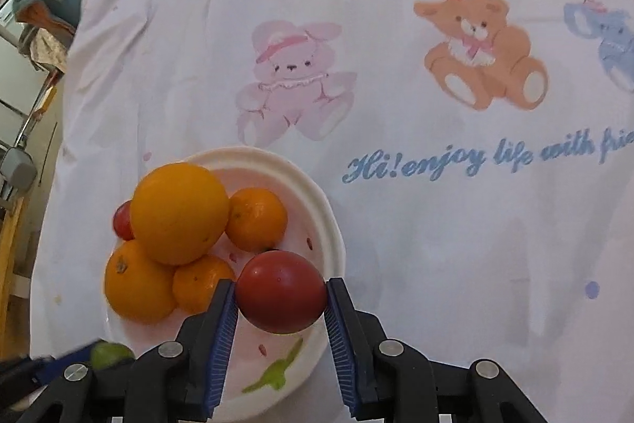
Imagine the robot picked up the plate at (268, 365) and placed it at the red tomato at (280, 292). Would it have moved the object closer to the camera or farther from the camera?
=> Closer.
For grasp planning: is the width of the red tomato at (280, 292) less than 5 cm? Reply YES or NO.
=> YES.
When the plate at (268, 365) is moved to the red tomato at (280, 292), is the motion up or down in the image?
=> Up.
